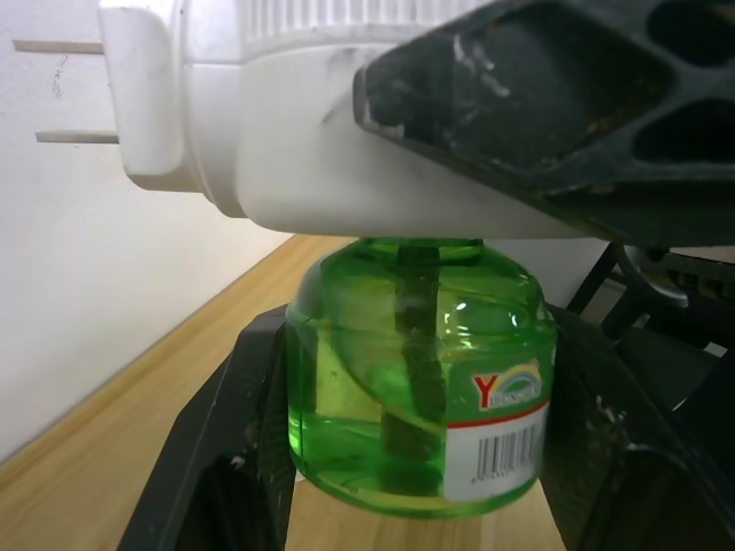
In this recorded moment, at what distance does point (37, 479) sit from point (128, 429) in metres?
0.042

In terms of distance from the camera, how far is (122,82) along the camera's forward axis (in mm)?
58

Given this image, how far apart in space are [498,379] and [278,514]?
0.123ft

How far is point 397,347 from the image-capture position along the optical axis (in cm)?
6.2

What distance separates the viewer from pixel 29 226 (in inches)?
7.12

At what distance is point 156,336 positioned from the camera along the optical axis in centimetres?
29.3

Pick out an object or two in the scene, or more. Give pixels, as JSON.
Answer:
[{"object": "green liquid bottle", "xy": [419, 373]}]

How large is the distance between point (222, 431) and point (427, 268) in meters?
0.036

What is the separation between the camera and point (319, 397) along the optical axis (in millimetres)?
67

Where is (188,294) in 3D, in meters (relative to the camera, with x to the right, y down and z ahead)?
(-0.123, 0.016, 0.315)

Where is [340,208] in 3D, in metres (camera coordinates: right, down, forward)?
(-0.003, -0.008, 0.055)

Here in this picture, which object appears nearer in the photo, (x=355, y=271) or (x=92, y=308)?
(x=355, y=271)

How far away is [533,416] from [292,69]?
0.057 meters

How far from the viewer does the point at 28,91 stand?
0.161 m

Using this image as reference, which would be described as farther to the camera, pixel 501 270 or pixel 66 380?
pixel 66 380

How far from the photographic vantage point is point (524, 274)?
0.070 metres

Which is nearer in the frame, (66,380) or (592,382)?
(592,382)

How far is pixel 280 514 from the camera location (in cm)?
6.6
